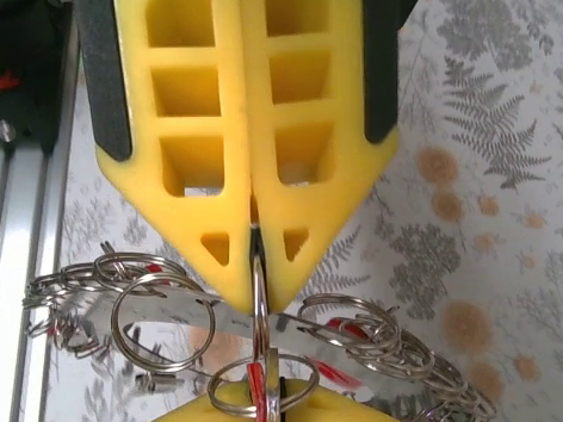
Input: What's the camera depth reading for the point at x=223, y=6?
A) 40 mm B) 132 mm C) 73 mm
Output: C) 73 mm
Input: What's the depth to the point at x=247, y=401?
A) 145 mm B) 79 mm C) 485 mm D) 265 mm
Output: B) 79 mm
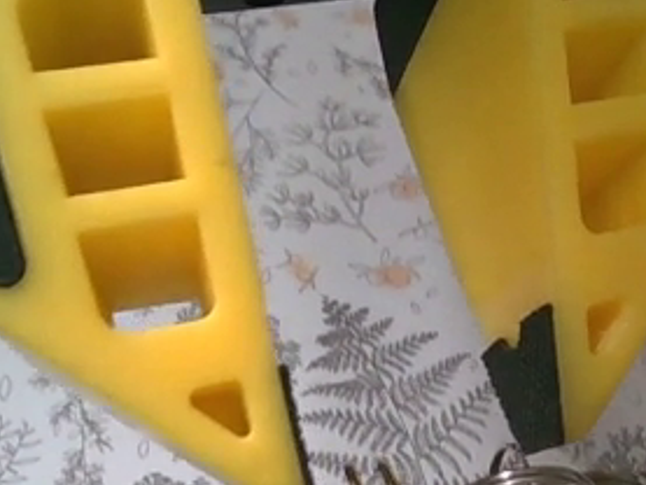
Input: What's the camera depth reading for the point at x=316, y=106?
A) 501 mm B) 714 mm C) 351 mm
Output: A) 501 mm
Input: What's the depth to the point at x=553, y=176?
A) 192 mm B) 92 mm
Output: B) 92 mm
